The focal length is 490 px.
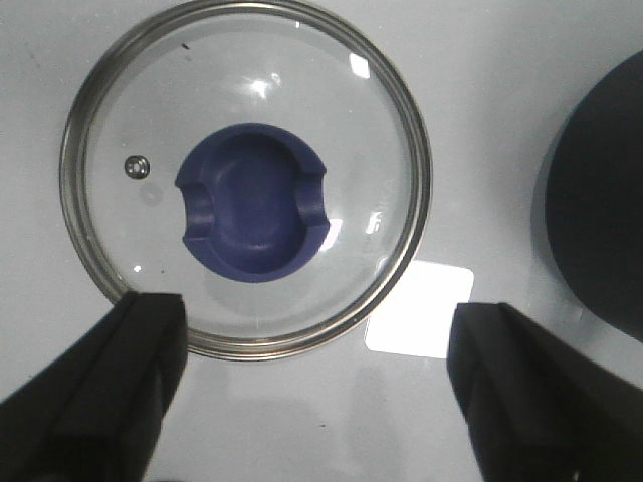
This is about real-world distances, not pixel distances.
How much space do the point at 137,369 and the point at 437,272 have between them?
20.6 cm

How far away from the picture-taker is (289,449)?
269 millimetres

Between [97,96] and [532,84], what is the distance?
0.697 feet

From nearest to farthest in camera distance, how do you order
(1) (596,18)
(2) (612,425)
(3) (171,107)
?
(2) (612,425)
(3) (171,107)
(1) (596,18)

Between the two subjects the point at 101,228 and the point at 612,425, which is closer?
the point at 612,425

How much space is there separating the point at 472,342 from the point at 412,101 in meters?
0.171

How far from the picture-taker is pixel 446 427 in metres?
0.279

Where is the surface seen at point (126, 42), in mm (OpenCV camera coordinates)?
(-88, -79, 223)

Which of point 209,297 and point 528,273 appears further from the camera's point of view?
point 528,273

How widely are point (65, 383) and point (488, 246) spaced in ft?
0.754

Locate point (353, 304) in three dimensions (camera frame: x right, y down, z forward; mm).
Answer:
(16, 45, 259)

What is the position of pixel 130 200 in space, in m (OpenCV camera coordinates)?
(-0.092, -0.009, 0.236)

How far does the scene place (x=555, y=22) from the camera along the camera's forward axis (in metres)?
0.252

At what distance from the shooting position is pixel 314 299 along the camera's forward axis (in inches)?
10.13

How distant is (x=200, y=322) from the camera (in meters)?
0.251

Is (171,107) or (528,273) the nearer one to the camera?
(171,107)

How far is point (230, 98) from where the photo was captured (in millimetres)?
235

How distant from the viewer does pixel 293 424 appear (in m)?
0.267

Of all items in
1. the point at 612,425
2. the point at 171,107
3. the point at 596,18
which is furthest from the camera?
the point at 596,18

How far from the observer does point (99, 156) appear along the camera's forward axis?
0.231 m

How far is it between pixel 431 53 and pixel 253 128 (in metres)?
0.111

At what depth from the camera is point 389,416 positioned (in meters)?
0.274

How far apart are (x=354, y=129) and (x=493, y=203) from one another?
85 millimetres
